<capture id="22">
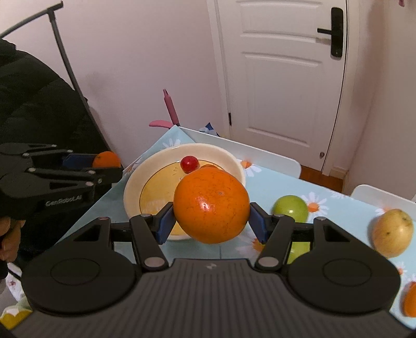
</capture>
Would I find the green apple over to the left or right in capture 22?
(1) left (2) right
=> (2)
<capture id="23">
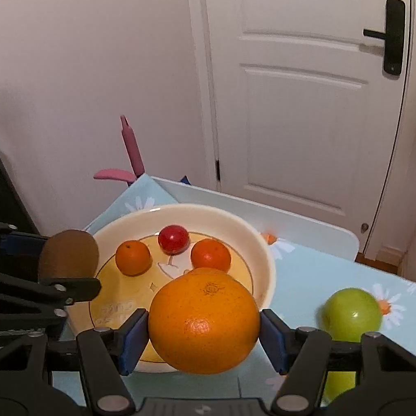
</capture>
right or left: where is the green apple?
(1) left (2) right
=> (2)
